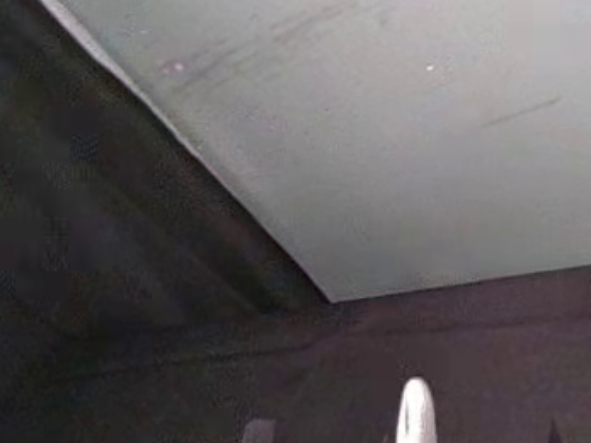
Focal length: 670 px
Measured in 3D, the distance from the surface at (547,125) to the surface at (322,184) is 34.3 cm.
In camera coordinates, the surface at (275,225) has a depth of 107.3 cm.
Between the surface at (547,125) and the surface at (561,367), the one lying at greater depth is the surface at (547,125).
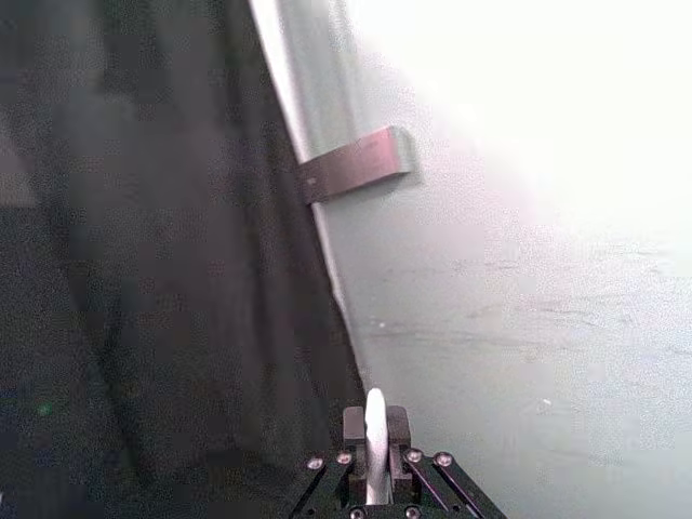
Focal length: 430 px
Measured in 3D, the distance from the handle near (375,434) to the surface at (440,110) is 68.4 cm.
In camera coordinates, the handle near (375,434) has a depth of 13.5 cm.
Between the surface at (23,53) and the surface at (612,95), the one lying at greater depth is the surface at (23,53).
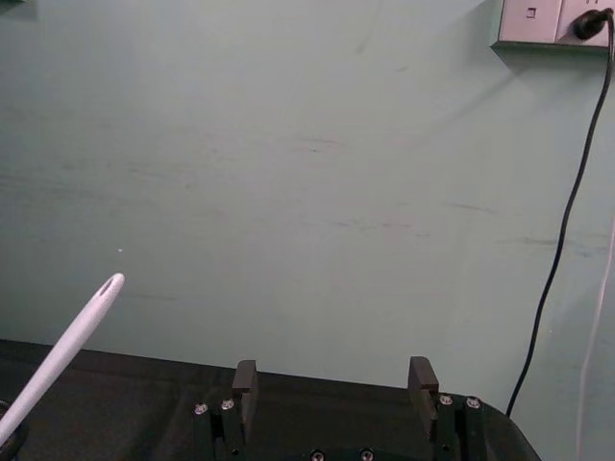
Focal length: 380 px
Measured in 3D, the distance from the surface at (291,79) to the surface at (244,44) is 10.2 cm.
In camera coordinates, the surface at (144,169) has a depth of 72.1 cm.
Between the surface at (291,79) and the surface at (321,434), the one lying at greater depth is the surface at (291,79).
